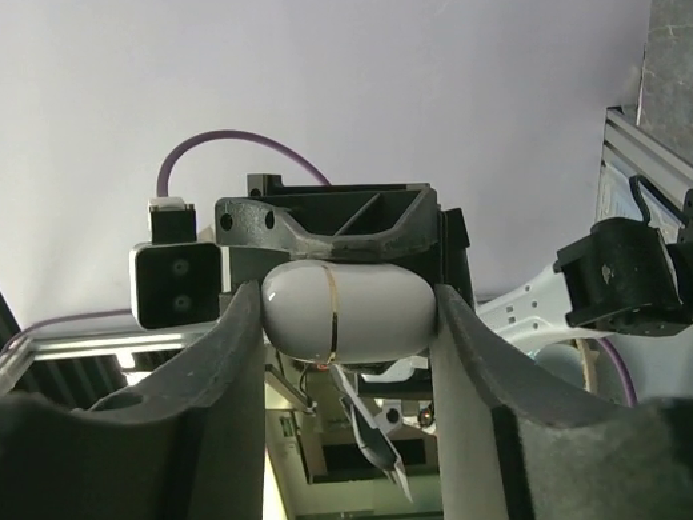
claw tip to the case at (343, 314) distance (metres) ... 0.020
